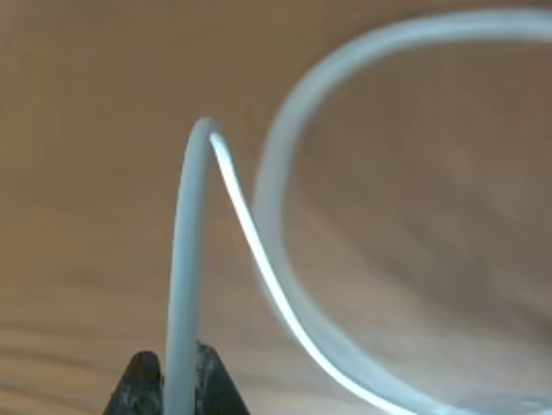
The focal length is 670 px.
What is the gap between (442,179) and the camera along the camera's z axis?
0.749ft

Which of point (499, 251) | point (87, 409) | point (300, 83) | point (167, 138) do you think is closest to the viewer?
point (499, 251)

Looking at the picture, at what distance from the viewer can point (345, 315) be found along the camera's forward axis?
0.242m

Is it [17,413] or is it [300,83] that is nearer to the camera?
[300,83]

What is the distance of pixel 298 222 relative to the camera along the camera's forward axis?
24.7cm

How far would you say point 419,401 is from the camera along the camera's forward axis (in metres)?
0.234

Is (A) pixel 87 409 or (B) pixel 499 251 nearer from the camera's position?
(B) pixel 499 251

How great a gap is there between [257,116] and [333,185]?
0.039 metres

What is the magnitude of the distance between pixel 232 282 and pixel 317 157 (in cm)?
5.8

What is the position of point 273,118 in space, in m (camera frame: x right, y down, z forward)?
(-0.002, -0.033, 0.249)

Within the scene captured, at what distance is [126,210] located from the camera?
275 millimetres

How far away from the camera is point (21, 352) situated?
0.984 feet

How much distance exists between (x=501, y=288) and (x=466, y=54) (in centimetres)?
7.4

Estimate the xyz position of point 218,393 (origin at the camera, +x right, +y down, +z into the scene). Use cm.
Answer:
(-0.7, 2.2, 8.0)

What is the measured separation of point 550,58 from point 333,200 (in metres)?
0.080

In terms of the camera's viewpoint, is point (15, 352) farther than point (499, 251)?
Yes

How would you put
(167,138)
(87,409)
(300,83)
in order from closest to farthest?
1. (300,83)
2. (167,138)
3. (87,409)

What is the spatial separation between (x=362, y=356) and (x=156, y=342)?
84 millimetres

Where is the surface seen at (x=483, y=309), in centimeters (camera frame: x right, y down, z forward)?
(6.4, 3.2, 22.6)

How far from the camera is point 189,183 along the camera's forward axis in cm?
26.0

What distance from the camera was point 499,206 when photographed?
0.223m

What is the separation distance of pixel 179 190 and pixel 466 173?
0.106 metres

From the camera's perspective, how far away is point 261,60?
0.249 meters
